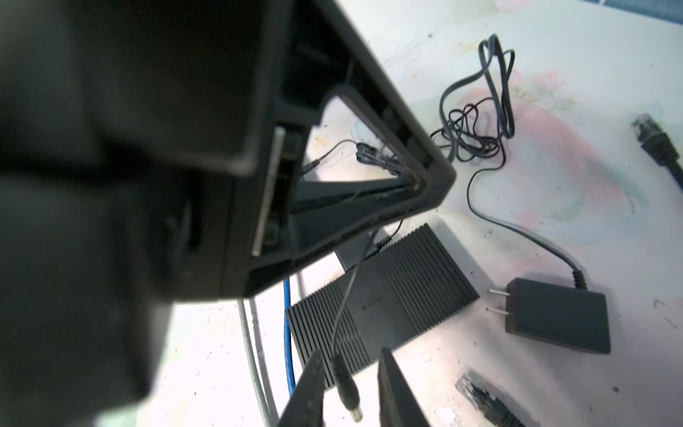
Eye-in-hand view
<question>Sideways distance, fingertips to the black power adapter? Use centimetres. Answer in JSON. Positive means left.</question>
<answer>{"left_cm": -13.8}</answer>
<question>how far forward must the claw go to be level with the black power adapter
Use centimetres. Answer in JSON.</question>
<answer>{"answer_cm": 5.2}</answer>
